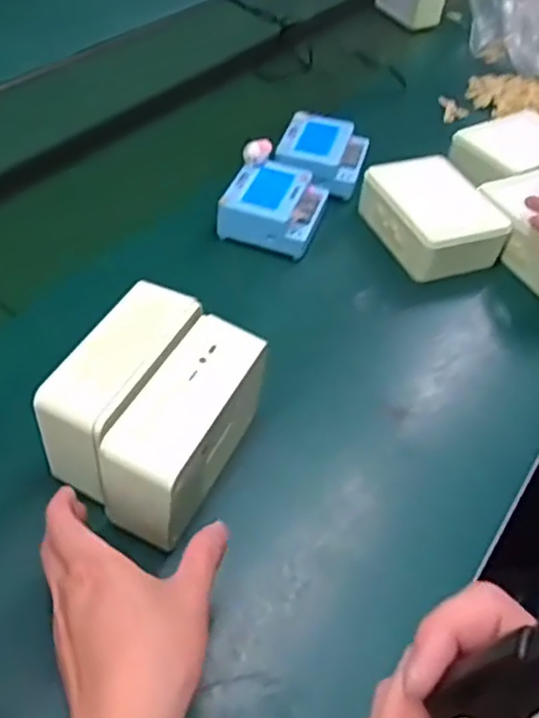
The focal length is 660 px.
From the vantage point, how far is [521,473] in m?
0.543

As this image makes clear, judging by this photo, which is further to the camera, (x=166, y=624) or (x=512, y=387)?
(x=512, y=387)

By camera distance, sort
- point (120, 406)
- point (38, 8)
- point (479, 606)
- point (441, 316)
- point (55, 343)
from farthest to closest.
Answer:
1. point (38, 8)
2. point (441, 316)
3. point (55, 343)
4. point (120, 406)
5. point (479, 606)

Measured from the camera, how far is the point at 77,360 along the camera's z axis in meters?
0.443

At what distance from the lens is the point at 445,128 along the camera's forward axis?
0.931 meters

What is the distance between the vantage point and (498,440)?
57.4 centimetres

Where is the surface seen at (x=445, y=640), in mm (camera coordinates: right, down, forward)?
(62, 99, 249)

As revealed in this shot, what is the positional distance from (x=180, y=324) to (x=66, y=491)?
0.143m

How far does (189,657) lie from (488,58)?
1.067 metres

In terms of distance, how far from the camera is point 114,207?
2.400 ft

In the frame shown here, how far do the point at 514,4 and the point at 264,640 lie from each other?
3.228 feet

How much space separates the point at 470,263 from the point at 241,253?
0.799 ft

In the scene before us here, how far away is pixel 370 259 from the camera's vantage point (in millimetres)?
712

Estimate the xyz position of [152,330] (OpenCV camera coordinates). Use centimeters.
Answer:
(-8.5, -2.1, 47.7)

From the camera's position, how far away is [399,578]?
0.487m

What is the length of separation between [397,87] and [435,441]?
0.620m

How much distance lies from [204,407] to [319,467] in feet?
0.496

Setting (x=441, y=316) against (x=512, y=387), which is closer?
(x=512, y=387)

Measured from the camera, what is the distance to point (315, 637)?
0.454m

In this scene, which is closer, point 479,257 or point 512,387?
point 512,387

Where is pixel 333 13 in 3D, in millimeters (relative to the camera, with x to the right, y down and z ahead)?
(117, -624, 1164)

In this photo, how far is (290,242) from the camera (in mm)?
685

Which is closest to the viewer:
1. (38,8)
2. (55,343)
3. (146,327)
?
(146,327)
